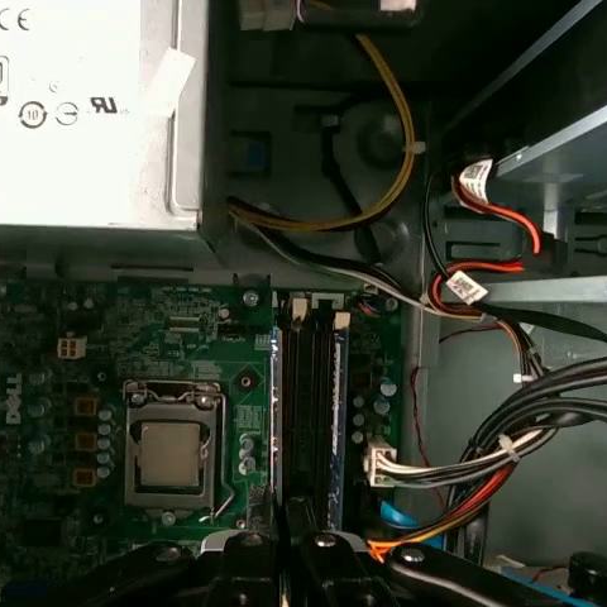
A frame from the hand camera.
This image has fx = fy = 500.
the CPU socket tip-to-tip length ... 66mm
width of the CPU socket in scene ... 46mm
